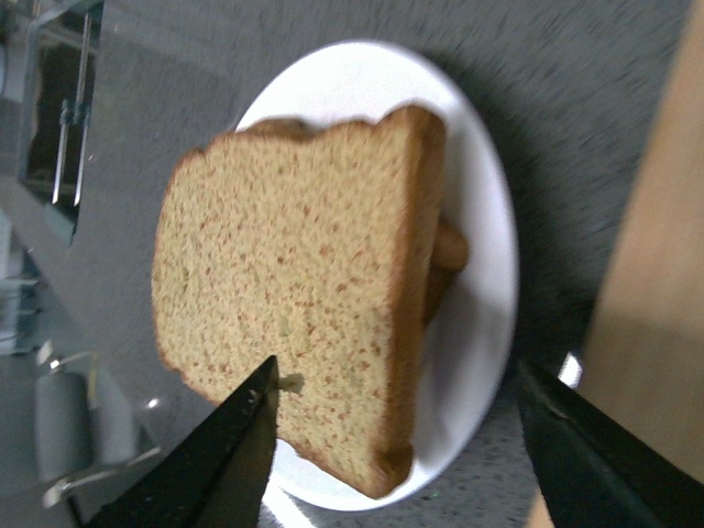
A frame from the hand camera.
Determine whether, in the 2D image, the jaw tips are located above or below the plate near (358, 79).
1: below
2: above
1
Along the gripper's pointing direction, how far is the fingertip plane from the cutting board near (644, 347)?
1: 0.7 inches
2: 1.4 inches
1
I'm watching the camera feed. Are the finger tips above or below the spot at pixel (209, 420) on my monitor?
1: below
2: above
2
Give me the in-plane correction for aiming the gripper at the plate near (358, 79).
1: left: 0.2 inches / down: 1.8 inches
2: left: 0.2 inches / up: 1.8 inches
2
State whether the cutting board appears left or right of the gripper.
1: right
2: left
1
